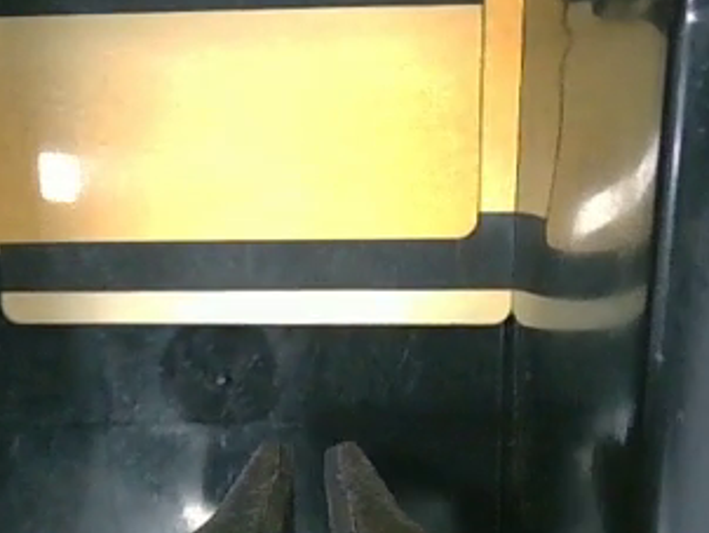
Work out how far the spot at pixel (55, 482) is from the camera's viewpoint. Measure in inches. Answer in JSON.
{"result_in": 6.3}
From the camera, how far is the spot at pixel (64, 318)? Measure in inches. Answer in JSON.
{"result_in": 6.1}
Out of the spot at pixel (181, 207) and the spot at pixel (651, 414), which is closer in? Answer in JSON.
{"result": "spot at pixel (651, 414)"}
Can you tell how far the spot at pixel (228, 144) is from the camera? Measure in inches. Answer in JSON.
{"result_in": 5.9}
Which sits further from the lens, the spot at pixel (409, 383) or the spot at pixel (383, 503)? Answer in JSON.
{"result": "spot at pixel (409, 383)"}
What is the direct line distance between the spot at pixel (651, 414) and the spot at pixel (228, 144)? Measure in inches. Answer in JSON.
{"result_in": 3.5}
